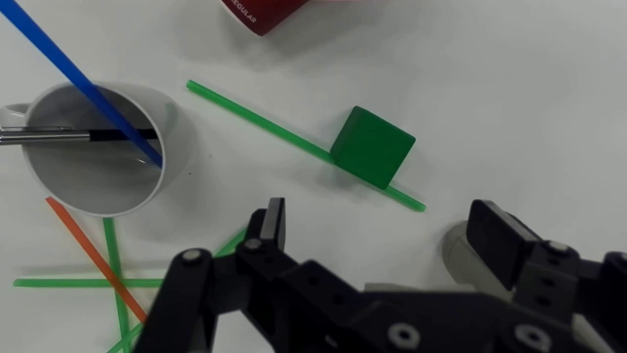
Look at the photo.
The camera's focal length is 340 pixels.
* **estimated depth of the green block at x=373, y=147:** 268 mm
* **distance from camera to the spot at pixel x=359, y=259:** 351 mm
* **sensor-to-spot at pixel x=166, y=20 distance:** 286 mm
